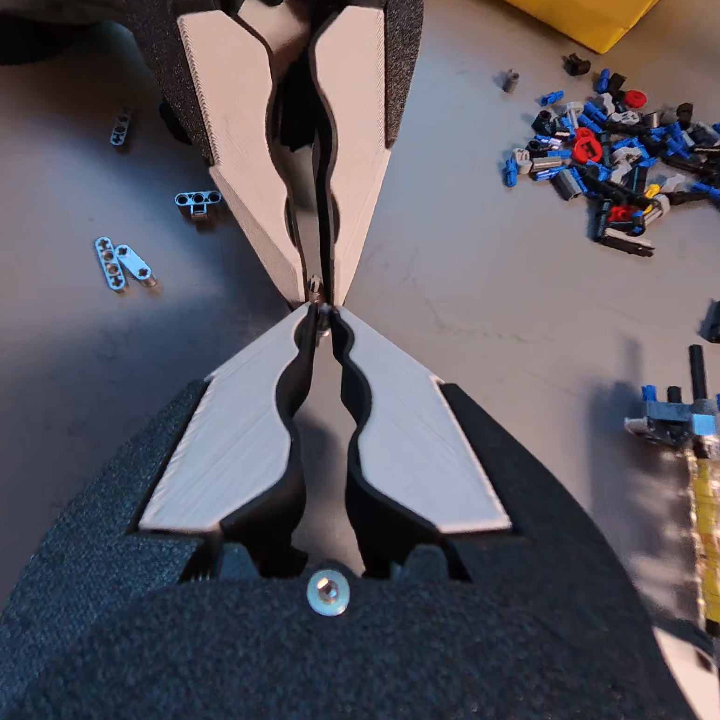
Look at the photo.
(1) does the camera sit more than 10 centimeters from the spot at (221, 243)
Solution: yes
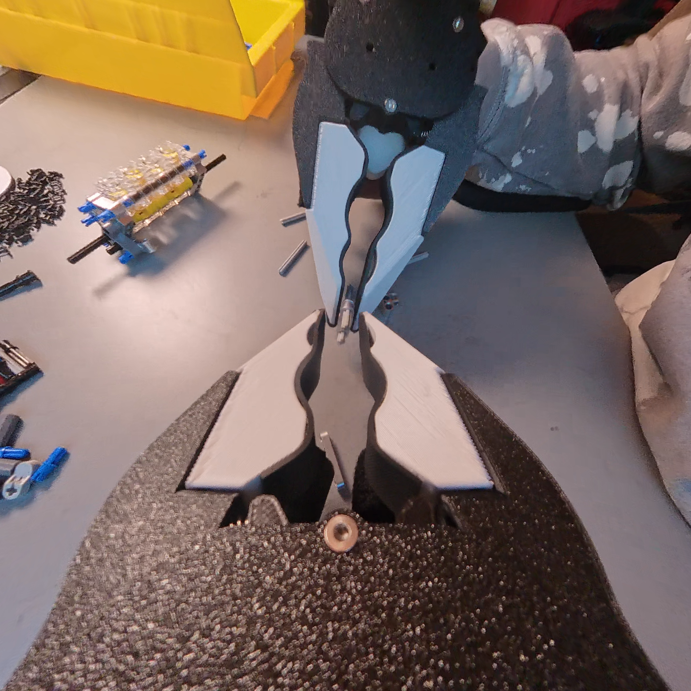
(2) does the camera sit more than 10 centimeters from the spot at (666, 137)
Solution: yes
